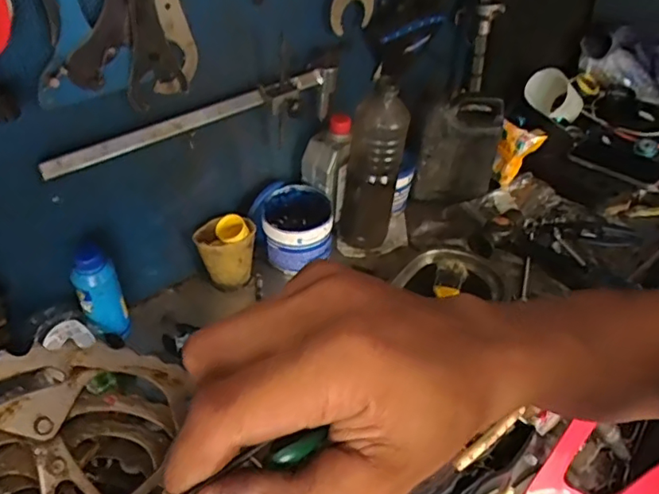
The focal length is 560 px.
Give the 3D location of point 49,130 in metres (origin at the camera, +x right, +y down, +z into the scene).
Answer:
(-0.277, -0.115, 0.552)

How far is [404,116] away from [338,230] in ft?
0.710

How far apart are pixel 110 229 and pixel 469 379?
1.918ft

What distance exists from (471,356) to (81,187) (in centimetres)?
54.6

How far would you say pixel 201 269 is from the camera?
2.654 ft

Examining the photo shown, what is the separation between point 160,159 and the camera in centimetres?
66.6

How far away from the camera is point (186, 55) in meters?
0.626

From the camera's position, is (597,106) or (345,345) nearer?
(345,345)

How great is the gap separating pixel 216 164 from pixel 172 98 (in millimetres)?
141

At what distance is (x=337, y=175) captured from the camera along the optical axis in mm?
826

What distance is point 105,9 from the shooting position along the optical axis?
1.748ft

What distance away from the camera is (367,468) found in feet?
0.614

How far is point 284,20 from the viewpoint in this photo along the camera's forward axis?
2.290 ft

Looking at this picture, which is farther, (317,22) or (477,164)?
(477,164)

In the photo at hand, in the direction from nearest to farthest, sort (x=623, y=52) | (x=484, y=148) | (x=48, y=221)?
(x=48, y=221)
(x=484, y=148)
(x=623, y=52)

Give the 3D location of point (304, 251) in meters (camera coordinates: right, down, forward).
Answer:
(-0.035, 0.006, 0.793)

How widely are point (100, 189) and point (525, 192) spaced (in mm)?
675

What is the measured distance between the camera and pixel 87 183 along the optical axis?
632mm

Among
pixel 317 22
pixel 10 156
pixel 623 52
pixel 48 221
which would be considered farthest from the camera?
pixel 623 52

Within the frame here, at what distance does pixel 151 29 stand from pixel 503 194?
2.072ft

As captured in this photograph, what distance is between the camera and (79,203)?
0.647 m

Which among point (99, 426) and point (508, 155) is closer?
point (99, 426)

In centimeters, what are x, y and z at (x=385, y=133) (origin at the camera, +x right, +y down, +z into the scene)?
(7.3, -15.0, 73.6)
